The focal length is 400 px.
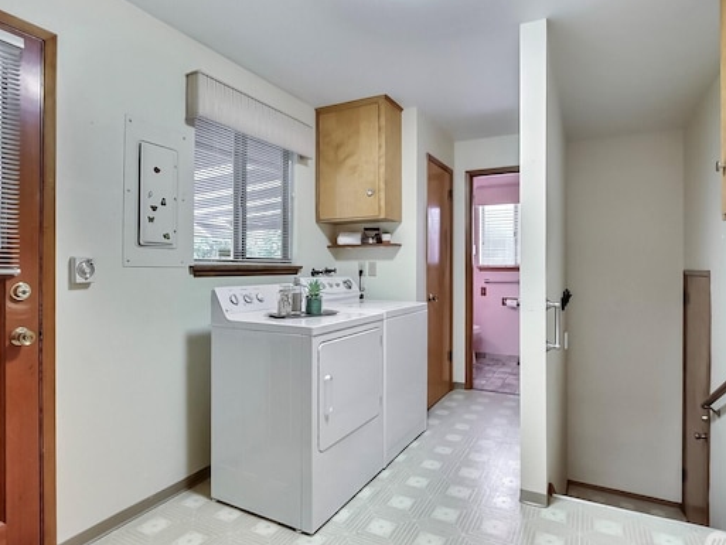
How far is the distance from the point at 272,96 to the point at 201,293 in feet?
4.74

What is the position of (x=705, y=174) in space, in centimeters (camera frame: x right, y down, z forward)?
(250, -71, 279)

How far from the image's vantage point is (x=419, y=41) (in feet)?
7.23

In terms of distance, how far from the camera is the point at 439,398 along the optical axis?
12.0 ft

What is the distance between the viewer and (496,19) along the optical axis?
197 cm

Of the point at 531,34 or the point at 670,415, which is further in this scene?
the point at 670,415

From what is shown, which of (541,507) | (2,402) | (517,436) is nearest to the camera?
(2,402)

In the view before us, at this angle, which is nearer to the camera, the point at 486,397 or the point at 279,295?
the point at 279,295

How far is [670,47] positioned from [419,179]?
176 centimetres

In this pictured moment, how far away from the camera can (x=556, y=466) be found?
2.69 m

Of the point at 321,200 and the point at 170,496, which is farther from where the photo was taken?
the point at 321,200

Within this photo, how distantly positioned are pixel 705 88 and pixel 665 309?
187cm

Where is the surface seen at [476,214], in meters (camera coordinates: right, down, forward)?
(1.68, -0.86, 5.80)

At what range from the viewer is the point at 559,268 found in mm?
2917

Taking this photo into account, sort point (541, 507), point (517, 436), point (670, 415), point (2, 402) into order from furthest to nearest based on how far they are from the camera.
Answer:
point (670, 415)
point (517, 436)
point (541, 507)
point (2, 402)

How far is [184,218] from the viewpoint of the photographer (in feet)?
7.32

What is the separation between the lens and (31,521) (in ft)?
5.42

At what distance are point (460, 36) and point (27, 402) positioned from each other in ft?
8.56

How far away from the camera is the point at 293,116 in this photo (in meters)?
2.99

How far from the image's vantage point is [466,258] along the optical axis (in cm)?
400

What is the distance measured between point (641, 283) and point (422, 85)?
2.75 metres

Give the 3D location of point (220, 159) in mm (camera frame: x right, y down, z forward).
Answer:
(-875, -701, 2503)

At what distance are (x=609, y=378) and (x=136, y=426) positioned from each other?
3.87 metres
